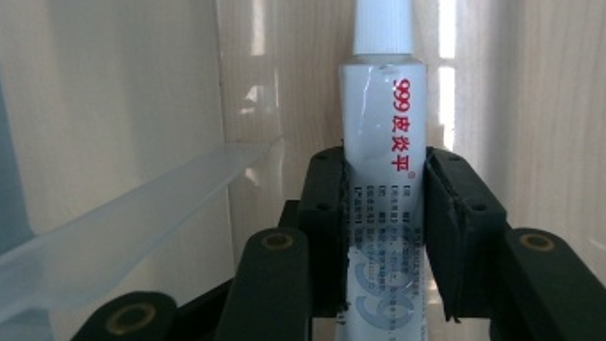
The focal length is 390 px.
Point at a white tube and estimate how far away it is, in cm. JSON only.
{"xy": [382, 75], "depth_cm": 8.9}
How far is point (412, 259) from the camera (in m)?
0.096
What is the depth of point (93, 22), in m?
0.122
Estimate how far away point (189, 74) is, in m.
0.126
